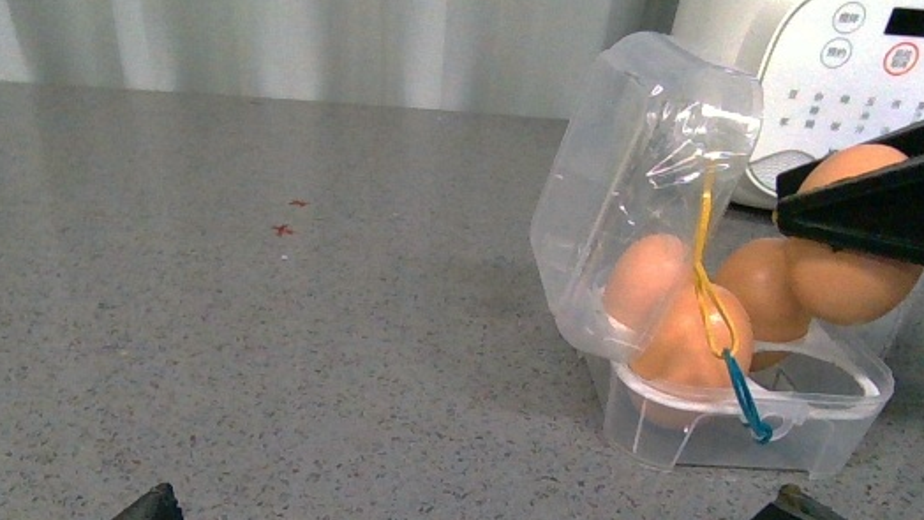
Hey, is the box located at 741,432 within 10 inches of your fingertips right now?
yes
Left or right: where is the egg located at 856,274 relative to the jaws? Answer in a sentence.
From the hand's current position, the egg located at 856,274 is to the right.
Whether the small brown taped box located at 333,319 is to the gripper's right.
I can't see the small brown taped box here.
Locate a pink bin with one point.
The camera can't see the pink bin from here.
